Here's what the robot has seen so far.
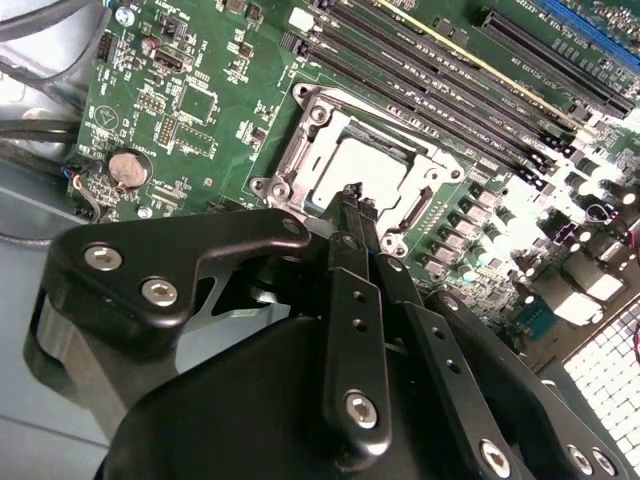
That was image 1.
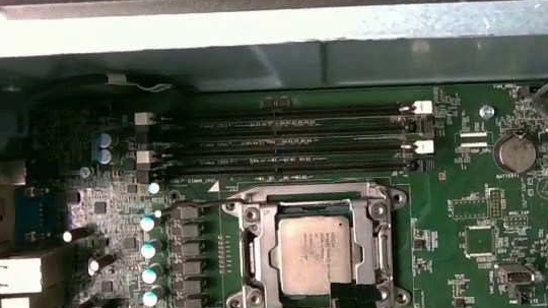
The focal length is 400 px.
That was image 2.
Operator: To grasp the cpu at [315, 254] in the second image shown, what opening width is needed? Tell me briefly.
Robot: Maybe 0.041 m.
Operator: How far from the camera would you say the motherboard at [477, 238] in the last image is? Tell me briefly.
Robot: Close to 0.225 m.
